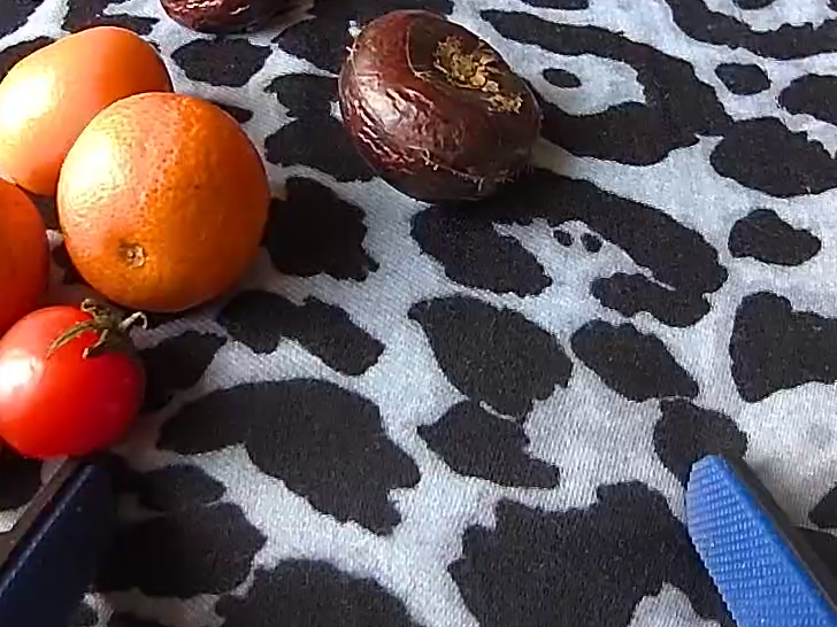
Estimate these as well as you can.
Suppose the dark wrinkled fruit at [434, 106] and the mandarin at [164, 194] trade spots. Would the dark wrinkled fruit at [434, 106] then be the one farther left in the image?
Yes.
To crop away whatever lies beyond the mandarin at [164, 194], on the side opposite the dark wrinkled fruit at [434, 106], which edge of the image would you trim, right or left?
Left.
